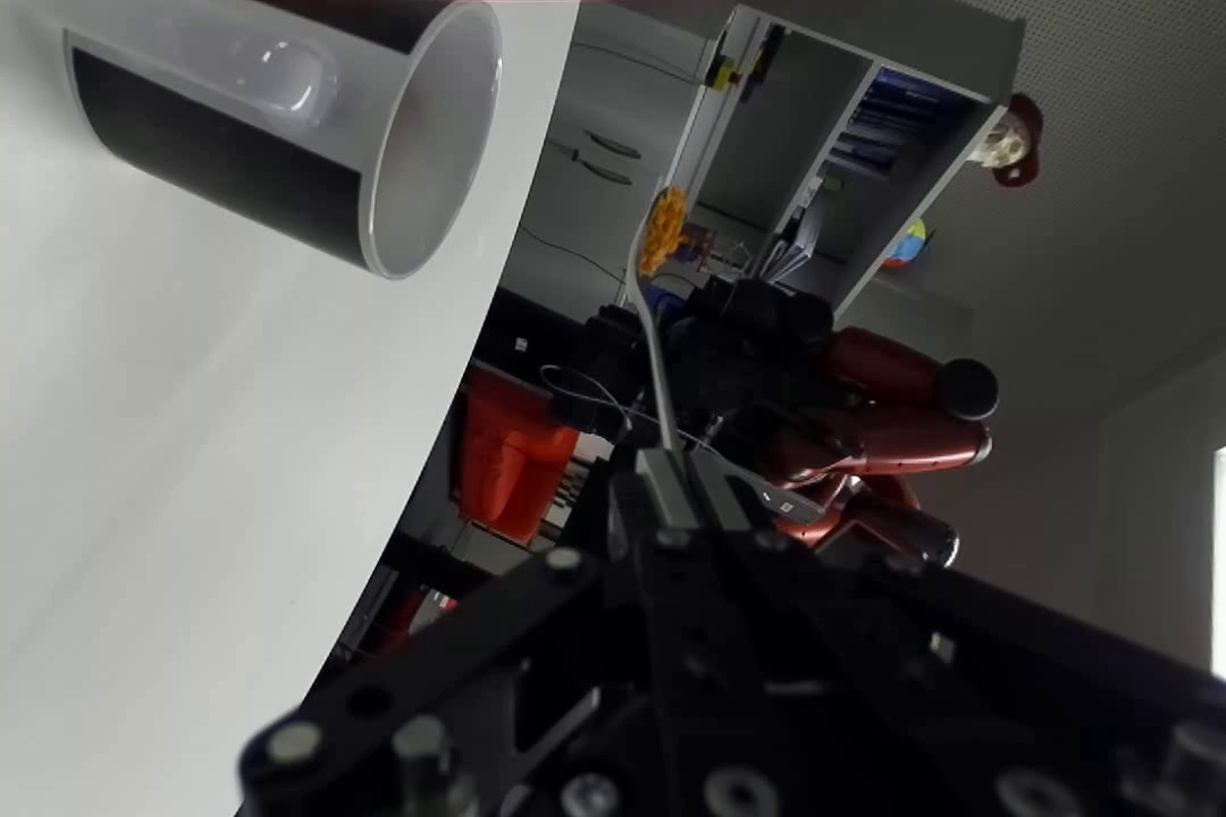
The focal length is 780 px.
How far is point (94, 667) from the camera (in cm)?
37.7
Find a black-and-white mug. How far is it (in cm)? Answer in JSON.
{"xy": [301, 106], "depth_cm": 18.8}
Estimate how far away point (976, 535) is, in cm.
297.3
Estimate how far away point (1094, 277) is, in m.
2.719
